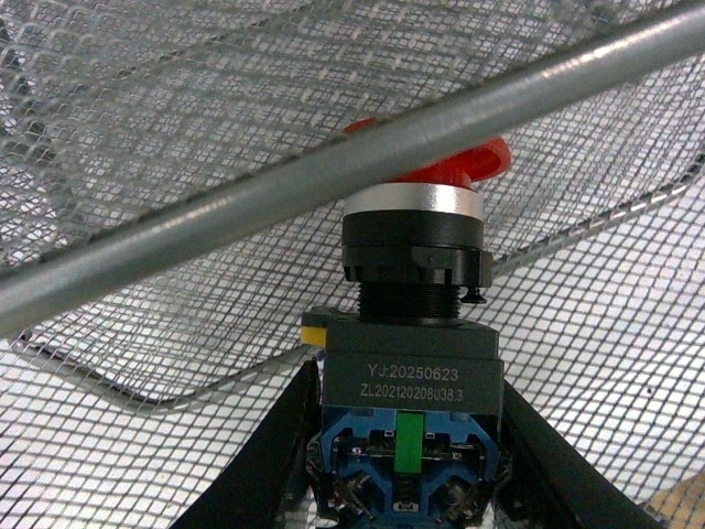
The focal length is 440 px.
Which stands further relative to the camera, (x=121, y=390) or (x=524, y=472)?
(x=121, y=390)

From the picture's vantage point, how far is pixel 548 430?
7.6 centimetres

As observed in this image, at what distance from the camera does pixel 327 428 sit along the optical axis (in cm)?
7.8

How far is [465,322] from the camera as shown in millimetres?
86

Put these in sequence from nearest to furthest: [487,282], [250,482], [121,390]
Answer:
[250,482] → [487,282] → [121,390]

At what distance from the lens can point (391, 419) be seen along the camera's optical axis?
0.077 metres

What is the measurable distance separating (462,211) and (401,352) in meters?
0.028

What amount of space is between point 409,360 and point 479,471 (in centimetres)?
2.4

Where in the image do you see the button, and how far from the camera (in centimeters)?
[449, 170], 8.0 centimeters

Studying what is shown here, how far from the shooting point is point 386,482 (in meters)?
0.076

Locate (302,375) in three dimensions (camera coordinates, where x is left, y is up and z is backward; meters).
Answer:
(0.010, -0.021, -0.091)

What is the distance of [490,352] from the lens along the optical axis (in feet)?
0.252

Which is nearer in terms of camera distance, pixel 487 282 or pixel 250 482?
pixel 250 482

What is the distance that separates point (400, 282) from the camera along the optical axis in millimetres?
80

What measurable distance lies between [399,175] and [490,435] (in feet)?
0.163

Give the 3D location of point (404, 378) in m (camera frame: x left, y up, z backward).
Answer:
(-0.009, -0.019, -0.076)

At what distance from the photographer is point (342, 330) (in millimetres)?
77

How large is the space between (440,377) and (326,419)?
0.85 inches
